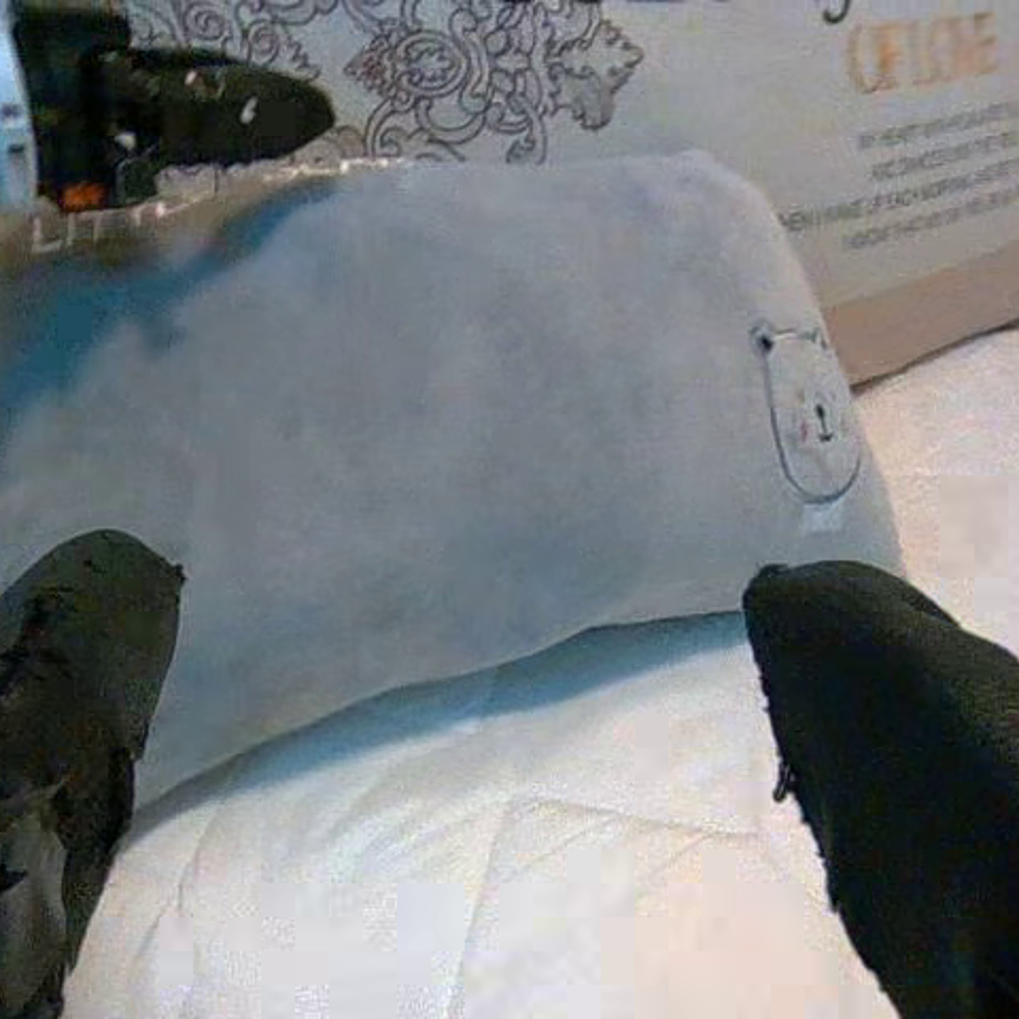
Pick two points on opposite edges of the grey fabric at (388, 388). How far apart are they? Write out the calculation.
Actual span ≈ 19.7 cm
Endpoints: (323, 180), (477, 668)
Span in pixels = √((477 − 323)² + (668 − 180)²) = 512 px
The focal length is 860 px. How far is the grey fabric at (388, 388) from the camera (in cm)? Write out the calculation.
Depth = focal length × actual span ÷ span in pixels = 860 × 19.7 ÷ 512 = 33.1 cm
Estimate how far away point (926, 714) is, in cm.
6.8
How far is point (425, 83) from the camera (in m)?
0.414
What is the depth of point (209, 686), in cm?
30.6
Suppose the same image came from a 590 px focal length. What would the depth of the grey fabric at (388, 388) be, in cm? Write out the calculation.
Depth = focal length × actual span ÷ span in pixels = 590 × 19.7 ÷ 512 = 22.7 cm
